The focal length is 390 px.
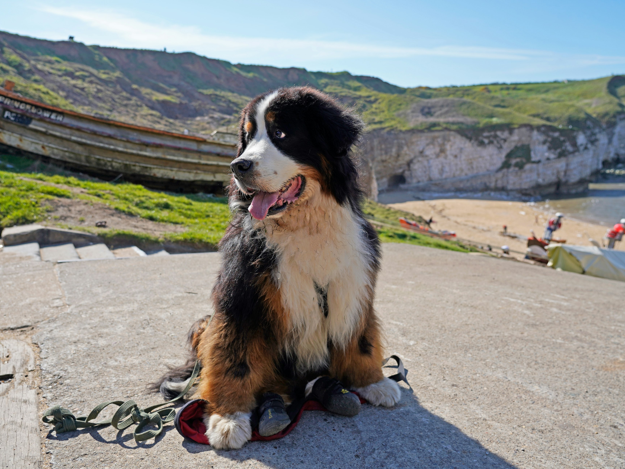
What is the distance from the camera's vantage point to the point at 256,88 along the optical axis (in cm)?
7222

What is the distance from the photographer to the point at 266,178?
222cm

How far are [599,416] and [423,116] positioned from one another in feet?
196

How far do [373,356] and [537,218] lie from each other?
116ft

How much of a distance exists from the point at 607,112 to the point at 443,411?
85.4m

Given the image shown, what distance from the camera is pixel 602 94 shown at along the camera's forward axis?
80.5 meters

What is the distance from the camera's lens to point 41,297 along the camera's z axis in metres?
4.18

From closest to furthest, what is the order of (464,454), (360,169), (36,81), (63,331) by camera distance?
(464,454) < (360,169) < (63,331) < (36,81)

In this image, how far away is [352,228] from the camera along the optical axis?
2514 millimetres

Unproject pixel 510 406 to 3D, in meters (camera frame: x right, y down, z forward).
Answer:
(1.42, 1.24, 2.83)

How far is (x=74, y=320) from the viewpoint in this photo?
3647 millimetres

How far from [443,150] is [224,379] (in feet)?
173

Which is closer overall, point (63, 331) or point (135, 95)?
point (63, 331)

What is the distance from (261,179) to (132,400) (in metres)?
1.59

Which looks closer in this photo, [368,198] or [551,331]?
[368,198]

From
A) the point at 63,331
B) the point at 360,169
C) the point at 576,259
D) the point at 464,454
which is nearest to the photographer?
the point at 464,454

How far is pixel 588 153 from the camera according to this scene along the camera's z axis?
57193 millimetres

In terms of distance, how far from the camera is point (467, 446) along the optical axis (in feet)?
7.58

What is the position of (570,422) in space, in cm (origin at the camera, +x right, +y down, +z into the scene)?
(176, 128, 269)

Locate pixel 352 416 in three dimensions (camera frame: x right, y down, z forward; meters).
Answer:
(0.26, 1.17, 2.51)

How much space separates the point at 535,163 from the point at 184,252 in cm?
5634

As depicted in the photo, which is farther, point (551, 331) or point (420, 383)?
point (551, 331)

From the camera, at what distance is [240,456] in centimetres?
212
